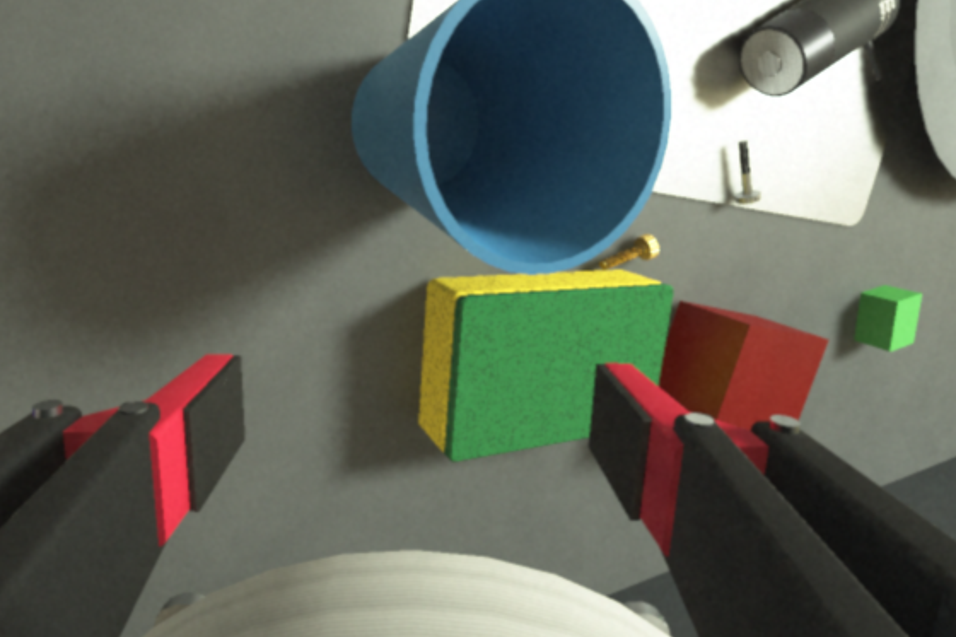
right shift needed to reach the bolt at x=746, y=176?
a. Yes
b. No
a
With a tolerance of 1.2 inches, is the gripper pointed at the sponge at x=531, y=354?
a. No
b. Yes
a
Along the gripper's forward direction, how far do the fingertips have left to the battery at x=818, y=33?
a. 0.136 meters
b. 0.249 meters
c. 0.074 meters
a
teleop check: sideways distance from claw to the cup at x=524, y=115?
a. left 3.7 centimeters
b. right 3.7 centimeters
b
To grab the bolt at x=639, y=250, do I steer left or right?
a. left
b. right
b
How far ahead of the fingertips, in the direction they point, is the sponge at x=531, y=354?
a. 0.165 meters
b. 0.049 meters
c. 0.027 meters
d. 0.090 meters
d
